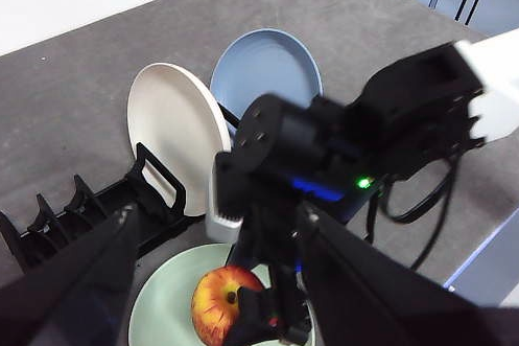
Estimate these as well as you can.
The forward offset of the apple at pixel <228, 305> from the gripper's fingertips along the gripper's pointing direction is twenty-one centimetres.
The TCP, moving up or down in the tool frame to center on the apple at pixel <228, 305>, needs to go twenty-two centimetres down.
